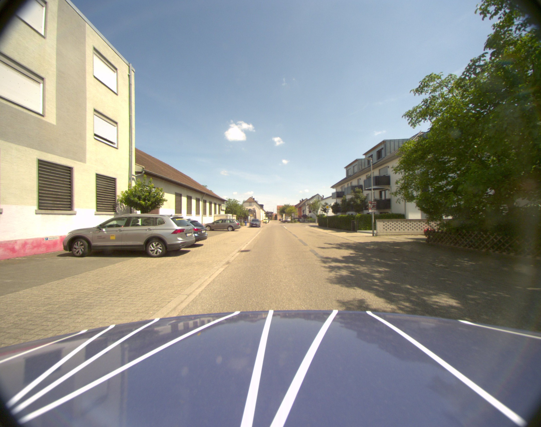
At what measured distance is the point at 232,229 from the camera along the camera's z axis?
2327 cm

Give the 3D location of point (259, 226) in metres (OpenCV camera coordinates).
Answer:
(-2.03, 1.92, 32.86)

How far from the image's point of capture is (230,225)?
23259mm

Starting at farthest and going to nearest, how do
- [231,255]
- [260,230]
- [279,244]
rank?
[260,230]
[279,244]
[231,255]

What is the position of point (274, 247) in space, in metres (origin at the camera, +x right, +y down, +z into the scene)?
(0.21, 1.88, 11.27)

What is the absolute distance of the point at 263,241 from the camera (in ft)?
45.4

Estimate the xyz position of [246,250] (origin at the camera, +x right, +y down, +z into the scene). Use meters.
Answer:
(-1.35, 1.86, 10.21)

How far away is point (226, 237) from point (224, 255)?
7665mm

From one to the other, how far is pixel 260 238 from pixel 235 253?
643 centimetres

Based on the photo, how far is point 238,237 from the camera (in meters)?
16.3

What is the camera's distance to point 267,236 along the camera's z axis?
1732 cm

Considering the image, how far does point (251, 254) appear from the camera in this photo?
8.94 metres

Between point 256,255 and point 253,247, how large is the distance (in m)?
2.55

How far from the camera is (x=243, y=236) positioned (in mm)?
17088

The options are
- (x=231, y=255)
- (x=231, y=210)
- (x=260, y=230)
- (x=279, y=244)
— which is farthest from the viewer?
(x=231, y=210)

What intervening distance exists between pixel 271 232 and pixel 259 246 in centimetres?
1009

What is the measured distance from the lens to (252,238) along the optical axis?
15.8 metres

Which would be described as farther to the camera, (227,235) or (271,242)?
(227,235)

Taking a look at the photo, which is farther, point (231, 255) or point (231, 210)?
point (231, 210)

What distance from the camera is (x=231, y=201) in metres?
45.2

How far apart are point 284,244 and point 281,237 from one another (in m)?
4.94

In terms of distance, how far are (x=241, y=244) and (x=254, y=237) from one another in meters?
4.20
